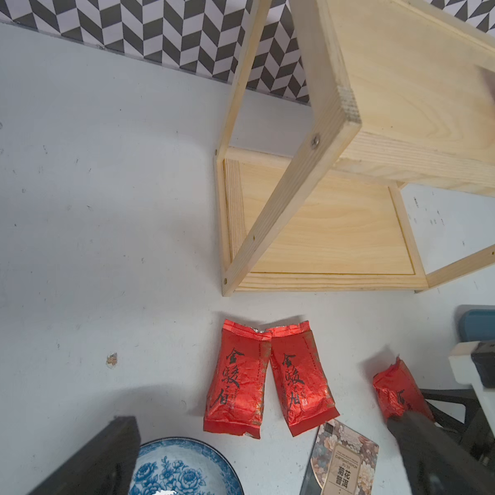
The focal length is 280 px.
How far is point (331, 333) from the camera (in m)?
0.35
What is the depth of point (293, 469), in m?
0.28
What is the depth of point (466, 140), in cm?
19.2
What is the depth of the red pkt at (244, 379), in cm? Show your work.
Actual span ≈ 5.0 cm
Edge pixels: (214, 375), (264, 382)
Apparent span = √((264 - 214)² + (382 - 375)²) = 50 px
Distance from the camera = focal length · actual span / apparent span = 280 · 5.0 / 50 = 28.0 cm
